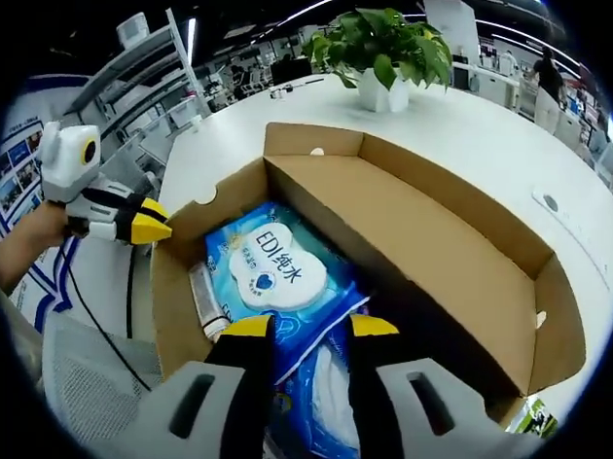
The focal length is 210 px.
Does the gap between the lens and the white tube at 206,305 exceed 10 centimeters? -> Yes
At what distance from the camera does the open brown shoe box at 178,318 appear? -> 13.9 centimeters
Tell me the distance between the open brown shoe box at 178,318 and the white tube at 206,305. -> 3.8 centimeters
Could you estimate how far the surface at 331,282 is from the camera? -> 15.0 centimeters
